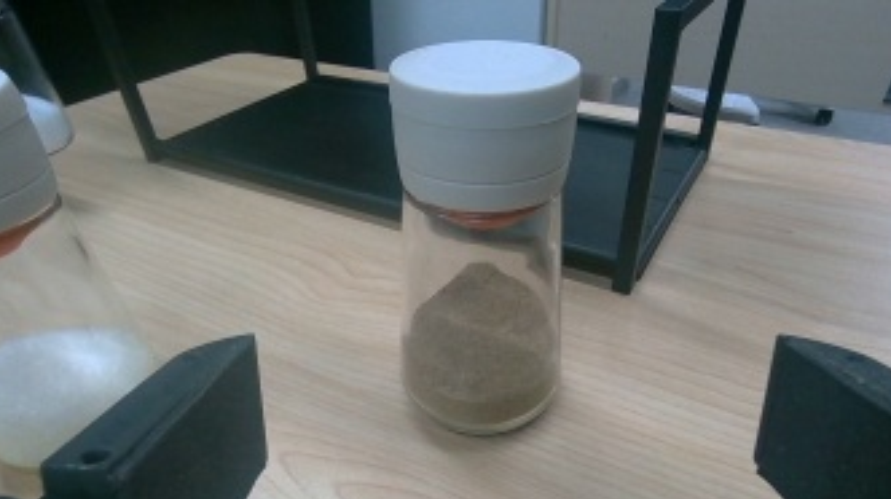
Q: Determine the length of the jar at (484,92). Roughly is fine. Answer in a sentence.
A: I'd put the jar at (484,92) at 15 centimeters.
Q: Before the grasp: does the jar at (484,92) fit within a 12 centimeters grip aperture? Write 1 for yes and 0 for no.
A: 1
